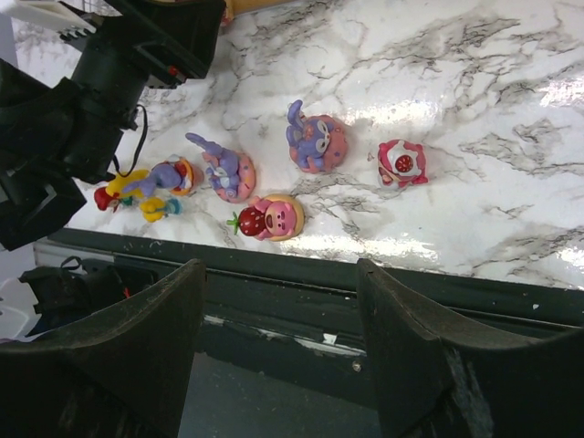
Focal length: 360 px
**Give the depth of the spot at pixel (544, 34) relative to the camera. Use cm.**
Maybe 26.5 cm.

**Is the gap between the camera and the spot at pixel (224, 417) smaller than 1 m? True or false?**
True.

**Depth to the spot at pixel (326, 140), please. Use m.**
Roughly 0.325 m from the viewpoint.

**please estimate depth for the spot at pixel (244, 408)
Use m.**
0.488 m from the camera.

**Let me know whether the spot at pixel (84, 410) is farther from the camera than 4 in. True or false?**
False.

